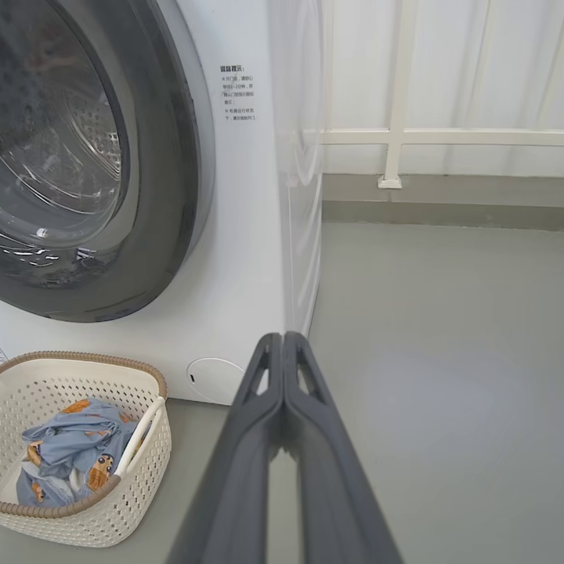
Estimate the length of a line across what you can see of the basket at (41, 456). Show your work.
Physical size ≈ 22.9 cm
Edge pixels: (17, 531), (76, 353)
Apparent size = √((76 − 17)² + (531 − 353)²) = 188 px
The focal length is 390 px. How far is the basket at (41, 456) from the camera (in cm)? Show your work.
Depth = focal length × physical size / apparent size = 390 × 22.9 / 188 = 47.5 cm
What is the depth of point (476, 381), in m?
0.623
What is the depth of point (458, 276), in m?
0.867
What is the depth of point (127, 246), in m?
0.422
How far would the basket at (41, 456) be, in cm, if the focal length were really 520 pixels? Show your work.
Depth = focal length × physical size / apparent size = 520 × 22.9 / 188 = 63.3 cm
